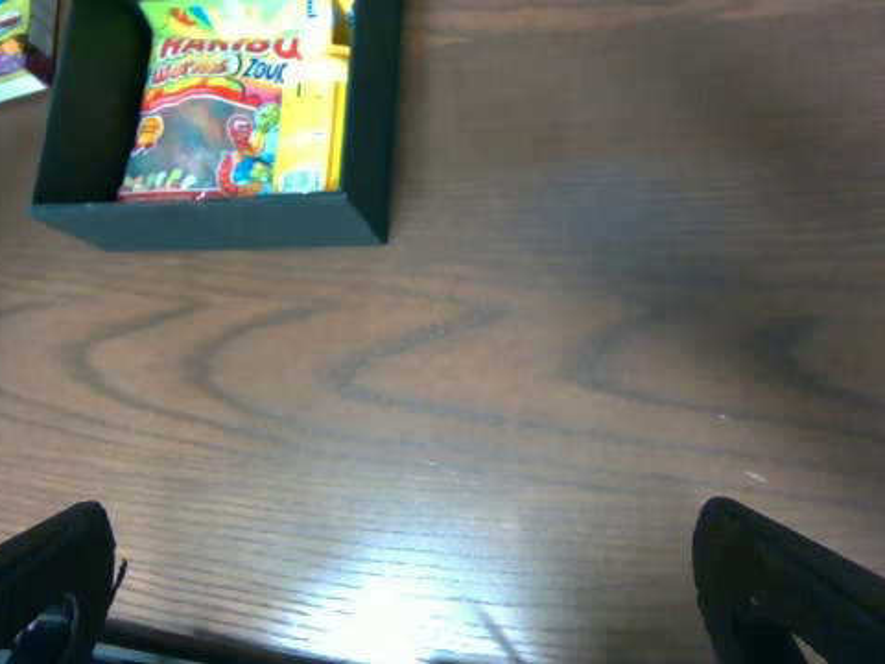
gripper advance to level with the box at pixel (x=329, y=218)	26 cm
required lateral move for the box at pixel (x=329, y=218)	left
